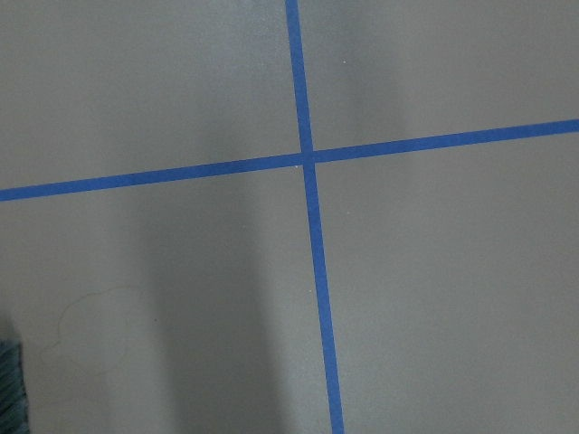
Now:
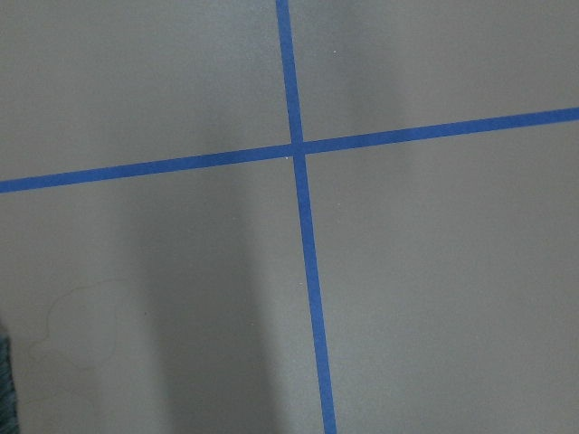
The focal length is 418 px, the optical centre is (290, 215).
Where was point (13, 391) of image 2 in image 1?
[24, 395]
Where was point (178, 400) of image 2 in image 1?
[188, 406]
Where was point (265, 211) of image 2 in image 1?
[275, 219]
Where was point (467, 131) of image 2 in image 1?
[475, 141]
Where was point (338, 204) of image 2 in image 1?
[347, 213]
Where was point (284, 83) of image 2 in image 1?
[294, 93]
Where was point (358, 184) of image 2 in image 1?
[367, 193]
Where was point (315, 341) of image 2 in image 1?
[324, 348]
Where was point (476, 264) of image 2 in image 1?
[484, 273]
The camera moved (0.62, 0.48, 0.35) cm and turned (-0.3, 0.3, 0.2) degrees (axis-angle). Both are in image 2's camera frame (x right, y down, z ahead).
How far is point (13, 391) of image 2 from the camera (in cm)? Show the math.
In image 1: (24, 395)
Lens distortion: small
Without the rotation = (24, 395) rotated by (0.3, -0.3, -0.2) degrees = (22, 394)
Disparity in x = 22 − 13 = 9 px, too small to triangulate
Depth ≈ 35.1 cm
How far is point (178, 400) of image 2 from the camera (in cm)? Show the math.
In image 1: (188, 406)
Lens distortion: small
Without the rotation = (188, 406) rotated by (0.3, -0.3, -0.2) degrees = (187, 404)
Disparity in x = 187 − 178 = 9 px, too small to triangulate
Depth ≈ 34.7 cm
